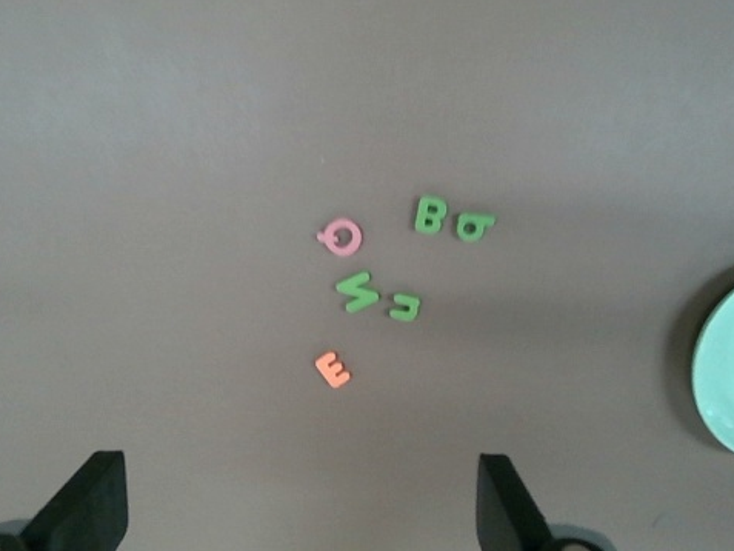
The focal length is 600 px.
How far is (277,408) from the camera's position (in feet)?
1.875

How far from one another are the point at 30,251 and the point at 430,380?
1.278ft

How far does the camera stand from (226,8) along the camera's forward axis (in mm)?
496

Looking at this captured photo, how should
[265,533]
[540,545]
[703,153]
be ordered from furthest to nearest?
[265,533], [703,153], [540,545]

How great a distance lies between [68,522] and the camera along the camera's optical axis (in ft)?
0.384

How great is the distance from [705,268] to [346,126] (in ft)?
1.172

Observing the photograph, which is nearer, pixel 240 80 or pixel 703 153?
pixel 240 80

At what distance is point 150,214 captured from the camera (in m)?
0.527

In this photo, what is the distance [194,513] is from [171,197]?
0.313 m

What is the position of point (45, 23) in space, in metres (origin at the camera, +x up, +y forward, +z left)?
(0.215, 0.489, 0.275)

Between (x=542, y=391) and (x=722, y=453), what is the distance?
19.6 cm

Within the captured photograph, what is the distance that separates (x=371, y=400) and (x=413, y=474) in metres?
0.089

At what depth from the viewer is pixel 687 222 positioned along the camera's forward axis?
1.824 feet

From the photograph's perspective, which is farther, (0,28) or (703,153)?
(703,153)

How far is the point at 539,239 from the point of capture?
0.552 metres

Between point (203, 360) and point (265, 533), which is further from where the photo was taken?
point (265, 533)

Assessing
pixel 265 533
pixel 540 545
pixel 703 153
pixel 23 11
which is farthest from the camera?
pixel 265 533

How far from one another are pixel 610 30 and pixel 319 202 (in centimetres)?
29.3

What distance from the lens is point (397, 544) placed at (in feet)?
1.998

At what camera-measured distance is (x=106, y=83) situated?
1.646ft

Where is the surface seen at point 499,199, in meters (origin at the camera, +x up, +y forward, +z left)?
(0.069, 0.542, -0.119)

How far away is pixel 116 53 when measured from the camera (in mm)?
497

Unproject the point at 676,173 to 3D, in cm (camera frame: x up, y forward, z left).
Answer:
(9.3, 54.7, -27.9)
